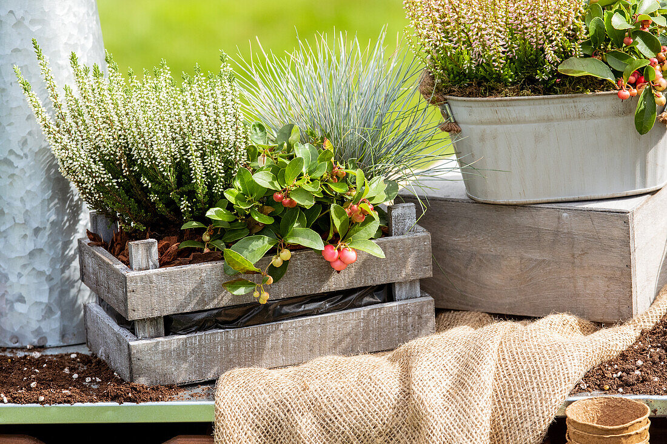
est. distance the green glossy leaf at (586, 68) to the surface at (241, 255) ... 14 in
the green glossy leaf at (586, 68) depth (from camera) ... 38 in
the white heather plant at (145, 140) to the surface at (205, 147) dist ... 2 in
